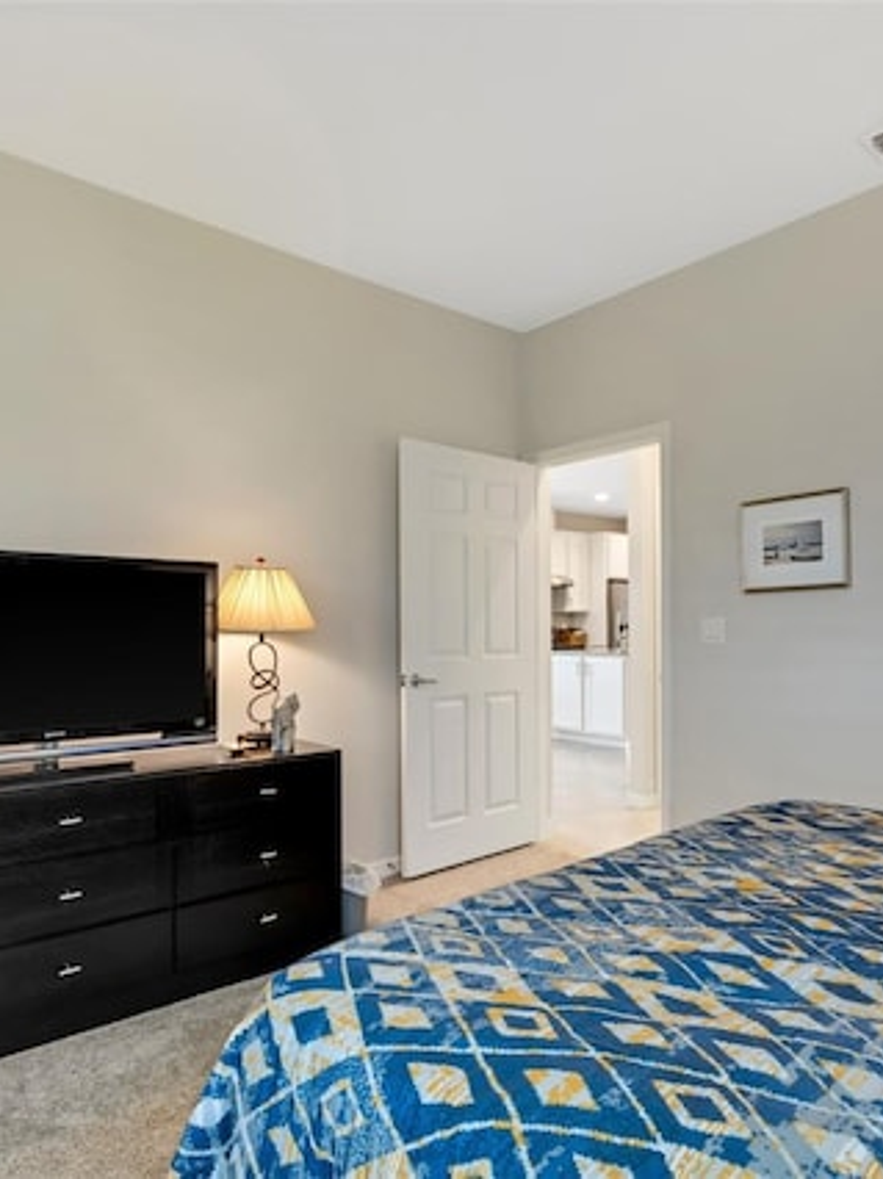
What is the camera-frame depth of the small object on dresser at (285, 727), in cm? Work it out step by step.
Opposite edges: (290, 692), (281, 755)
Actual size across the line of sight ≈ 22.7 cm
Apparent size = √((290 - 281)² + (755 - 692)²) = 64 px
Focal length ≈ 780 px
Distance from the camera = focal length × actual size / apparent size = 780 × 22.7 / 64 = 276.7 cm
